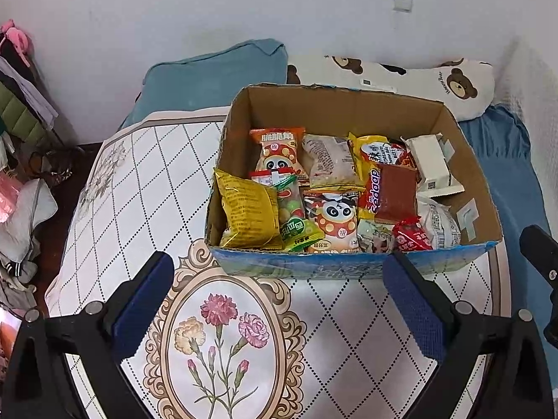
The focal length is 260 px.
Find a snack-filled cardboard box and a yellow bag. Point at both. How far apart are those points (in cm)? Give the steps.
Snack-filled cardboard box: at (327, 110), depth ~ 39.0 cm
Yellow bag: at (248, 203), depth ~ 25.6 cm
Difference in the image plane ~ 17.0 cm
Depth difference = 39.0 - 25.6 = 13.4 cm
Distance = sqrt(difference in the image plane**2 + depth difference**2) = sqrt(17.0**2 + 13.4**2) = 21.6 cm
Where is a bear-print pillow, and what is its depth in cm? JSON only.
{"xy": [464, 83], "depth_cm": 87.6}
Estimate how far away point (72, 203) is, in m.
1.42
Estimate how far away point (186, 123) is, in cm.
47.2
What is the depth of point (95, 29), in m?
0.94
